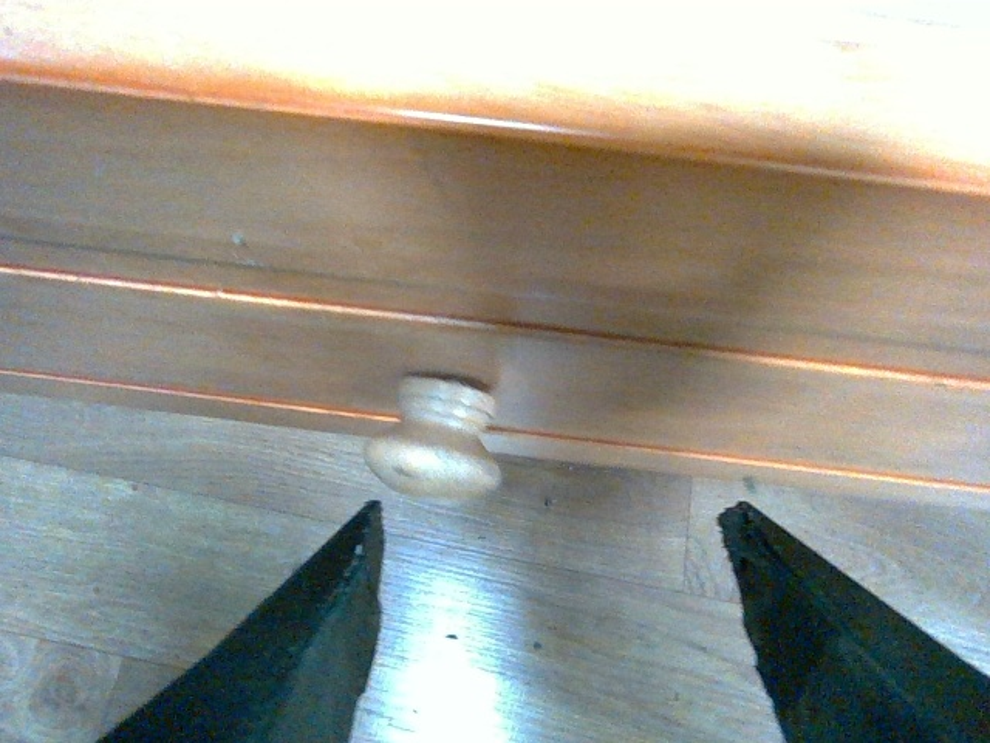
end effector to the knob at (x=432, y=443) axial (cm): 1
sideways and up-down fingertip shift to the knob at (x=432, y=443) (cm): left by 2, up by 1
